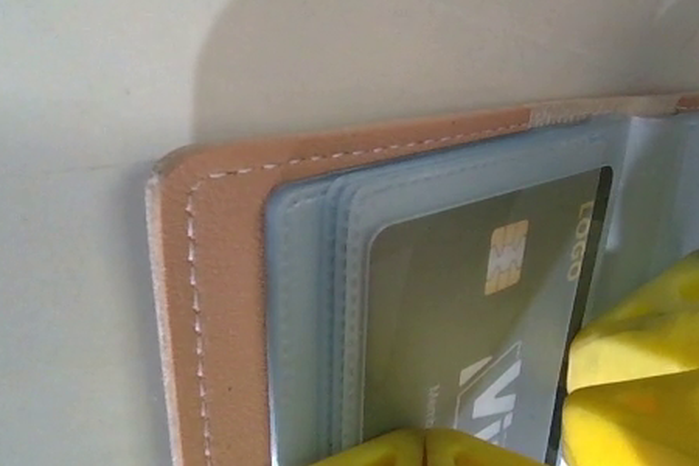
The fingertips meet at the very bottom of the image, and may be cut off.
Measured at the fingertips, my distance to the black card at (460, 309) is 24 millimeters.
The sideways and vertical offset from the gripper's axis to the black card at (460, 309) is 5 millimeters to the right and 21 millimeters up.
